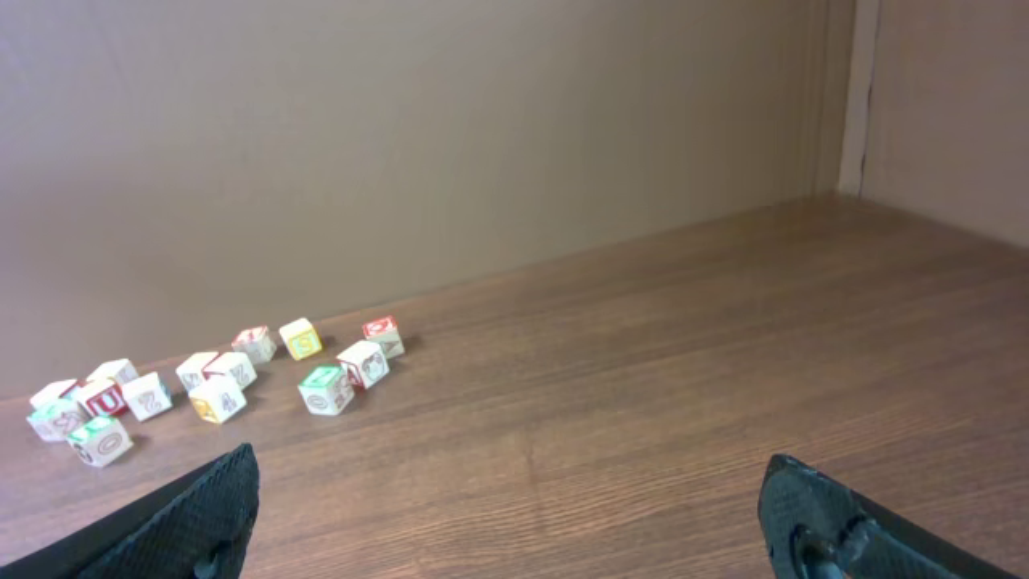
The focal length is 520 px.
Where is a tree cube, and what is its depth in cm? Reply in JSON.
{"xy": [362, 359], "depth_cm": 45.8}
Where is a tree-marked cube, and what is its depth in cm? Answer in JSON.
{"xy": [145, 393], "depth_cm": 48.9}
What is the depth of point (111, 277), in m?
0.567
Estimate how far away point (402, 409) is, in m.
0.427
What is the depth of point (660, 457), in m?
0.329
